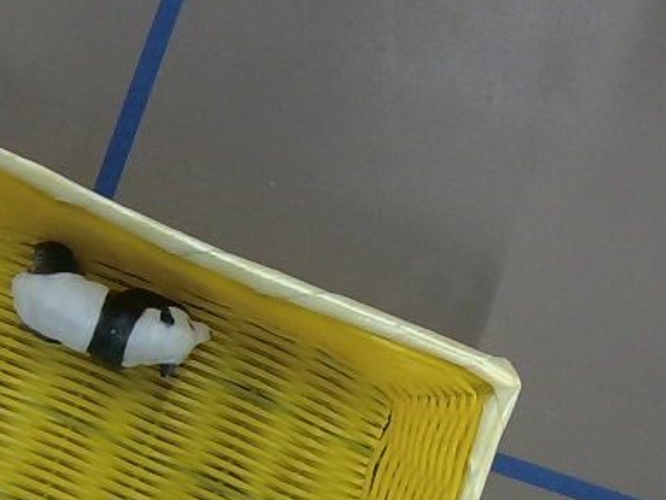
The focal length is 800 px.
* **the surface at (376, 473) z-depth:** 360 mm
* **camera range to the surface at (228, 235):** 385 mm
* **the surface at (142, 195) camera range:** 386 mm
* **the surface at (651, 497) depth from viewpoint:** 377 mm
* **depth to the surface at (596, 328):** 381 mm
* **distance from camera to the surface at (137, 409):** 374 mm
